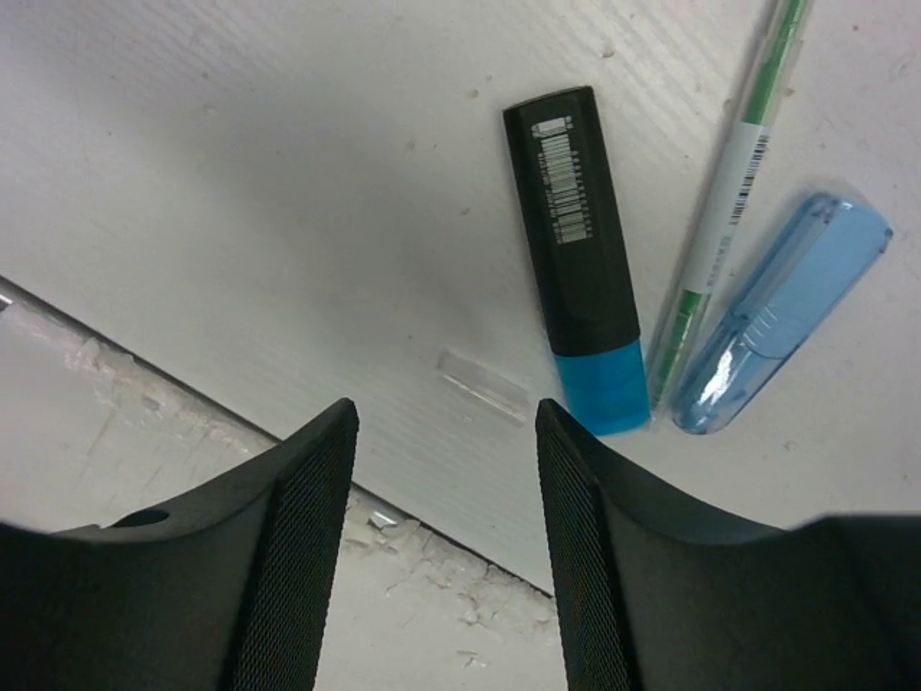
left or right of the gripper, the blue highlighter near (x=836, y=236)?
Easy: right.
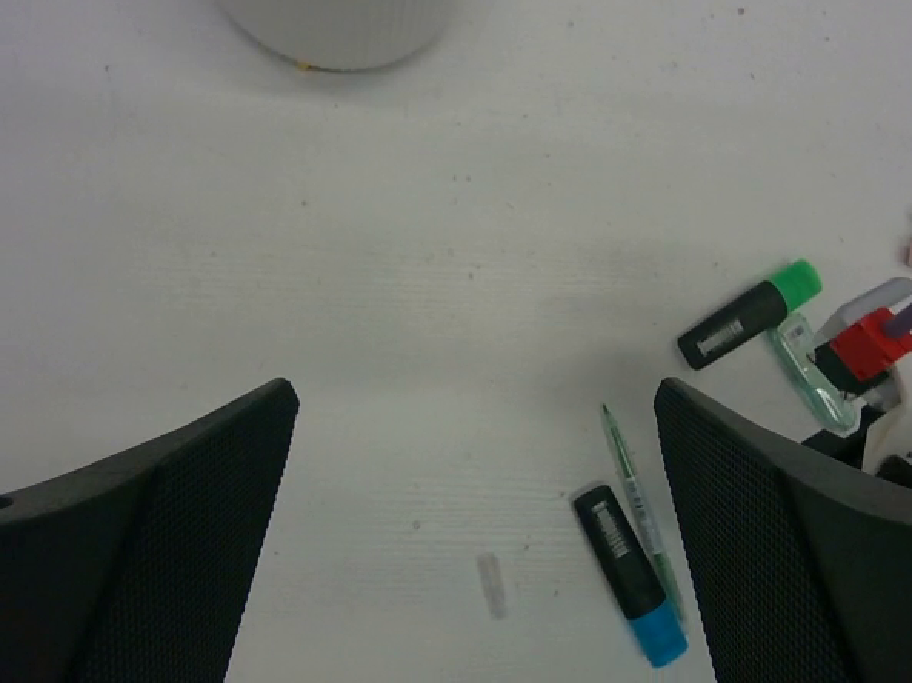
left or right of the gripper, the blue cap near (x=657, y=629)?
Easy: right.
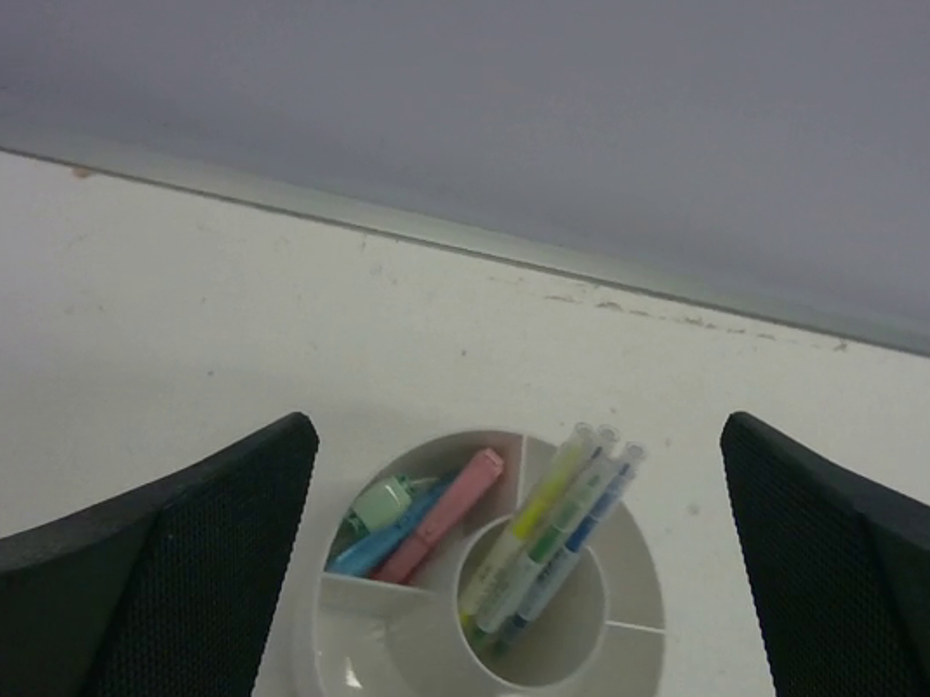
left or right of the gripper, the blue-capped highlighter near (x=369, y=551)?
Easy: left.
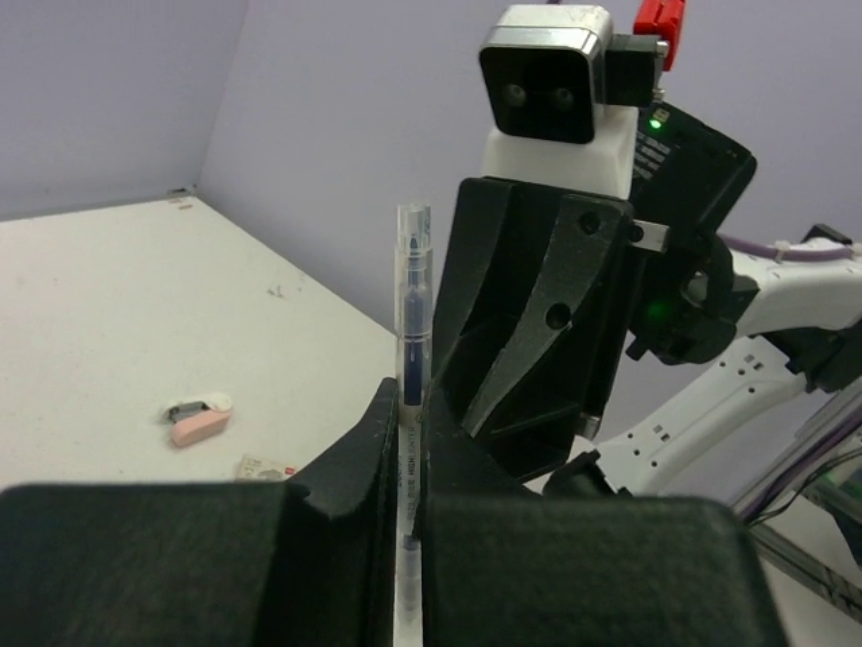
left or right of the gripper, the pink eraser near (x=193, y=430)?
Easy: left.
